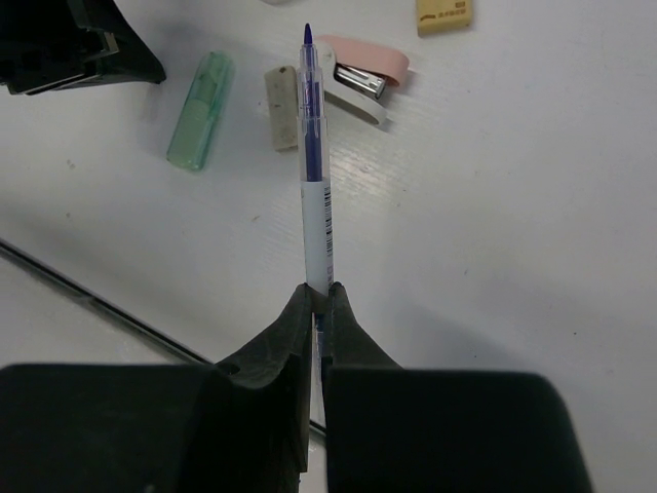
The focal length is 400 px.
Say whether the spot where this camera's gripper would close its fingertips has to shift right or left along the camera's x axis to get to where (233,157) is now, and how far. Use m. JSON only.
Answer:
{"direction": "left", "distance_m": 0.068}

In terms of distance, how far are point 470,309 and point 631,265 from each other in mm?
95

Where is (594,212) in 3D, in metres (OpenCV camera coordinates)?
(0.152, -0.019, 0.236)

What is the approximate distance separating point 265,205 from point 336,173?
0.055m

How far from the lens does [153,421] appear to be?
3.2cm

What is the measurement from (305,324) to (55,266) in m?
0.307

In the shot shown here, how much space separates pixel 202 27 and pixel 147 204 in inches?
5.34

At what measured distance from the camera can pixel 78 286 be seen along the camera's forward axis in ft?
1.037

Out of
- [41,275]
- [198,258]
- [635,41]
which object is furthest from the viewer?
[41,275]

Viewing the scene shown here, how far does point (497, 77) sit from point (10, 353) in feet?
1.375

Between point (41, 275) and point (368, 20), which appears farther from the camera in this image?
point (41, 275)

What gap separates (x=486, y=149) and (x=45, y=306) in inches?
13.70

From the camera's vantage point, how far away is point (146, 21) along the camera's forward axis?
29.9 cm

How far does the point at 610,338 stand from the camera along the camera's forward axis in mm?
235

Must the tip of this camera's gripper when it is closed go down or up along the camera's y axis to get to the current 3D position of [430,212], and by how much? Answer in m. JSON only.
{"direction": "up", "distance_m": 0.039}

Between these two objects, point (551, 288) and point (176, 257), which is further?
point (176, 257)

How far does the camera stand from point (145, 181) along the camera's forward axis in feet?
0.988

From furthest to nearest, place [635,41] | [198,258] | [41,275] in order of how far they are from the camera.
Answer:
[41,275] > [198,258] > [635,41]

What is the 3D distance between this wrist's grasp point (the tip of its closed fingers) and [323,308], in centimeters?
2.8

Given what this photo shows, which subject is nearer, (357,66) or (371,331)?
(357,66)

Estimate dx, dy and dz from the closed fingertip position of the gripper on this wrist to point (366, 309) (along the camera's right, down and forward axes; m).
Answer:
(0.025, 0.025, 0.117)

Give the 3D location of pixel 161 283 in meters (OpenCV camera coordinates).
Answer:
(-0.131, 0.030, 0.300)

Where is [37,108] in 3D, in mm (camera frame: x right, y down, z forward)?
(-242, -109, 321)

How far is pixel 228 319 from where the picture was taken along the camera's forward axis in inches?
11.35

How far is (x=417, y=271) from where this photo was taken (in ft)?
0.850

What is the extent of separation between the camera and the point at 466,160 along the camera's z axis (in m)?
0.251

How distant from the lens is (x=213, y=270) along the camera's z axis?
290mm
